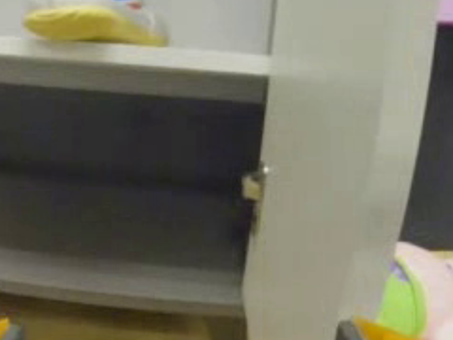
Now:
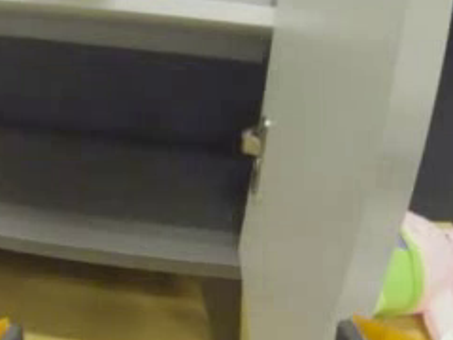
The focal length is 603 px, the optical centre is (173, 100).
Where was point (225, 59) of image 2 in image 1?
[224, 101]
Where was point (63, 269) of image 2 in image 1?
[72, 310]
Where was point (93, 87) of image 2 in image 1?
[96, 132]
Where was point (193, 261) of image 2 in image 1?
[198, 301]
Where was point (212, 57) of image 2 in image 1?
[211, 100]
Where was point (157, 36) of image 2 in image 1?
[157, 81]
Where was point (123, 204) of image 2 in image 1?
[129, 248]
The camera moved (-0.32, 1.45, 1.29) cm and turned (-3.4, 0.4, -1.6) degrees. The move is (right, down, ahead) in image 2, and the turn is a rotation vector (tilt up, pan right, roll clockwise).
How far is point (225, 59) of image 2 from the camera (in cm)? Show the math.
In image 1: (224, 101)
Lens distortion: too large to triangulate
Depth ~ 66.6 cm
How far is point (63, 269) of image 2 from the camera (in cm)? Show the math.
In image 1: (72, 310)
Lens distortion: too large to triangulate
Depth ~ 60.0 cm
